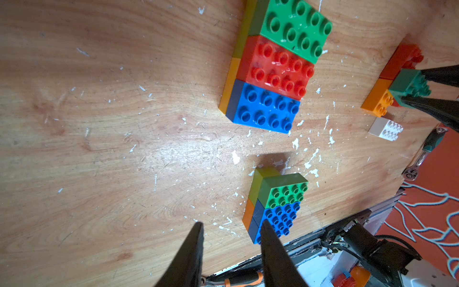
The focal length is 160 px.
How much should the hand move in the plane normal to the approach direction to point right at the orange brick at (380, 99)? 0.229 metres right, 0.028 metres up
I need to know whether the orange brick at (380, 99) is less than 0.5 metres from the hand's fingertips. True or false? True
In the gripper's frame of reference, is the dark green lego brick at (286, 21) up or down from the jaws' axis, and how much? 0.107 metres up
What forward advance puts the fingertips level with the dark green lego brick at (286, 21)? 0.080 metres
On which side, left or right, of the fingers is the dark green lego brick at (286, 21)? Right
